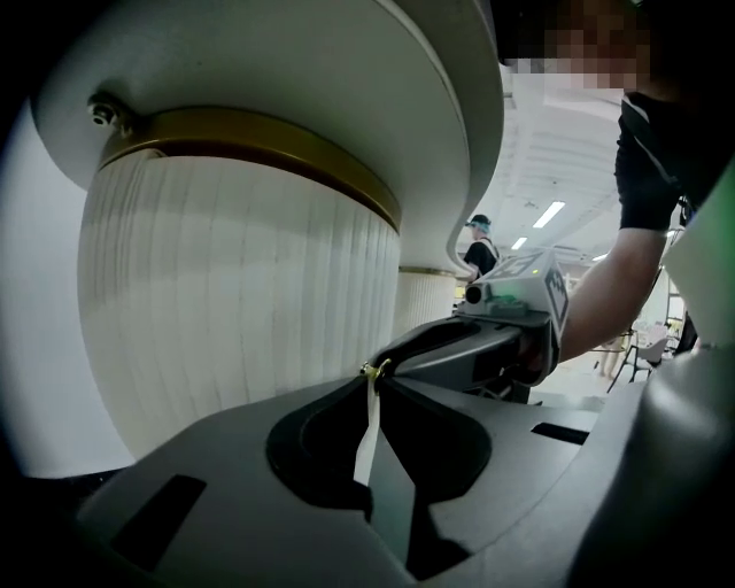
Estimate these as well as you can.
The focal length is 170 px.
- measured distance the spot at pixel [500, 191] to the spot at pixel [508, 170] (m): 0.7
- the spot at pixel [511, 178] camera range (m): 2.1
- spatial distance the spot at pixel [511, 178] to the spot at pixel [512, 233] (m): 2.8
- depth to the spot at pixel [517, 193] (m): 2.4
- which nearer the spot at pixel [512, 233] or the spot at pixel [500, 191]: spot at pixel [500, 191]
